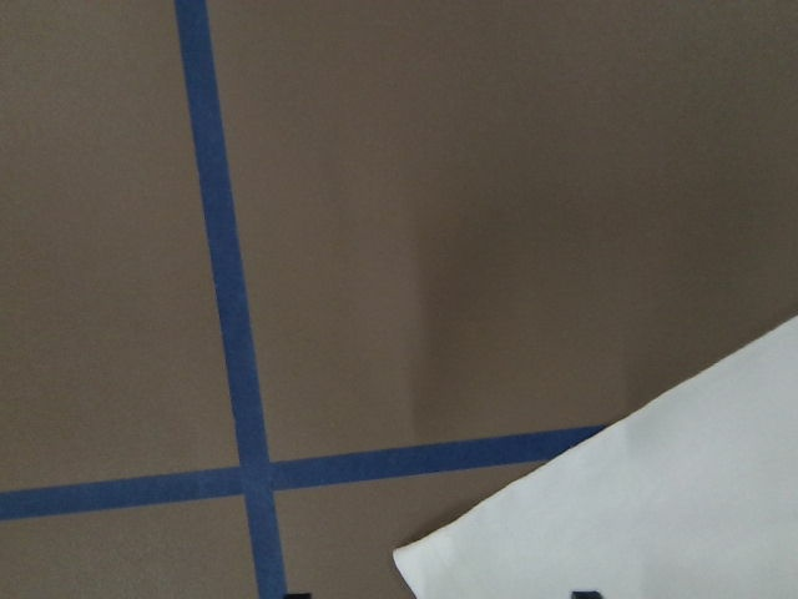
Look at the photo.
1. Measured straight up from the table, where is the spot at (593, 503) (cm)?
It's 0.0 cm up.
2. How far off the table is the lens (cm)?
The camera is at 19.3 cm.
